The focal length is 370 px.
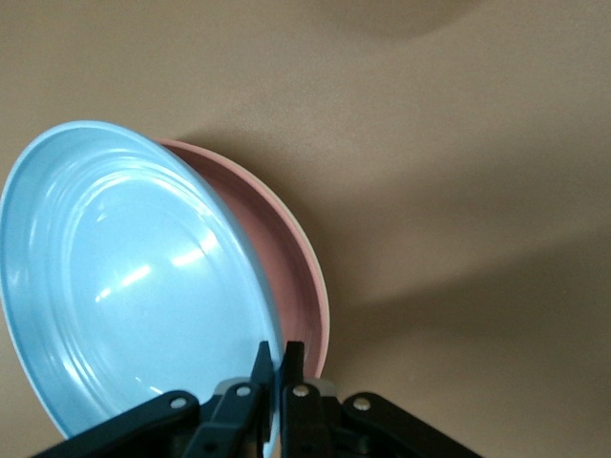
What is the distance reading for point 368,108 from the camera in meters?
0.201

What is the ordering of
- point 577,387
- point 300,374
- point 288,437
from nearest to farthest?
1. point 288,437
2. point 300,374
3. point 577,387

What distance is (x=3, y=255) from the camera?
202 mm

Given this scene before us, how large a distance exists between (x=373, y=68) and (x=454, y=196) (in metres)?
0.082

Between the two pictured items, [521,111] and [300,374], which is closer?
[300,374]

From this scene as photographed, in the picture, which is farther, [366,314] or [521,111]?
[366,314]

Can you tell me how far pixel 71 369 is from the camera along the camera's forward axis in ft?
0.710

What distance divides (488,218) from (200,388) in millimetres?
180

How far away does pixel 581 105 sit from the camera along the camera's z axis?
0.180 meters

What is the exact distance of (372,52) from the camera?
0.196 m

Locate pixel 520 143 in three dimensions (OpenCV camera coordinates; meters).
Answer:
(0.109, -0.045, 0.188)

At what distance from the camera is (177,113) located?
0.226 m

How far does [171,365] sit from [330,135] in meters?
0.156

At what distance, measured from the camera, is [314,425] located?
97 mm

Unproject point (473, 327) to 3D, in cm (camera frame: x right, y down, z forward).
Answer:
(9.3, 5.5, 20.8)

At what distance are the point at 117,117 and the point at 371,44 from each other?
0.537 ft

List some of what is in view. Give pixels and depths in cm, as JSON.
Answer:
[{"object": "pale pink plate", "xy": [308, 277], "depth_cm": 21.9}]

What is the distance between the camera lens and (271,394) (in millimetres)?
133
